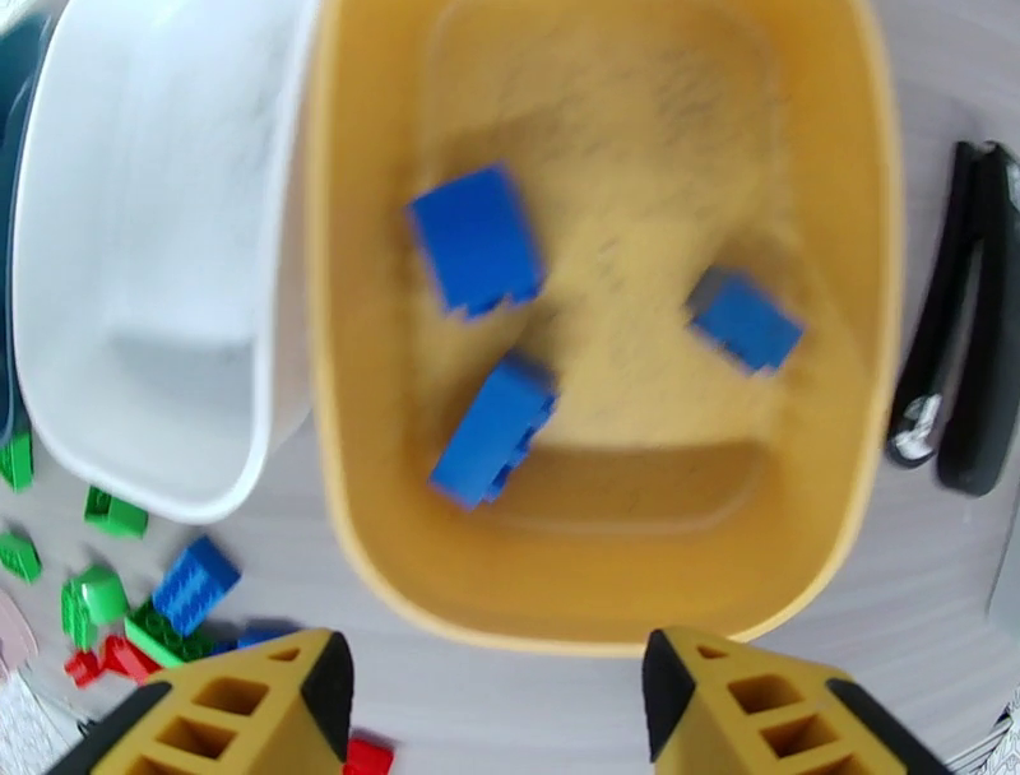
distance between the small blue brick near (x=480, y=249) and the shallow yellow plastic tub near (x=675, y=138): 0.084 m.
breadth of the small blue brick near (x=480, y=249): 0.033 m.
